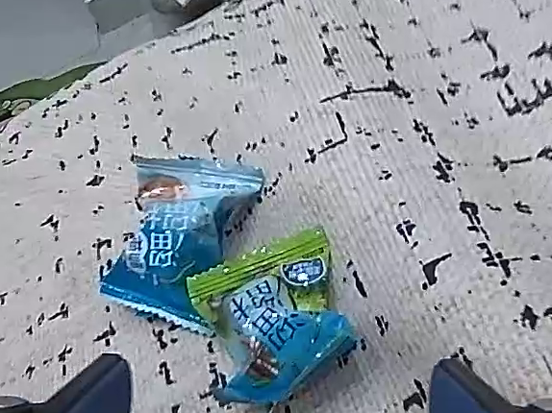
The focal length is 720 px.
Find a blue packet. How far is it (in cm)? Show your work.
Pixel: (188, 199)
Opposite edges: (151, 313), (203, 159)
Size in the image = √((203 - 151)² + (313 - 159)²) = 163 px
Real size ≈ 5.7 cm
Depth = focal length · real size / size in the image = 720 · 5.7 / 163 = 25.2 cm
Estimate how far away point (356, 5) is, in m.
0.299
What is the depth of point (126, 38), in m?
1.288
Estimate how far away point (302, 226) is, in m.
0.233
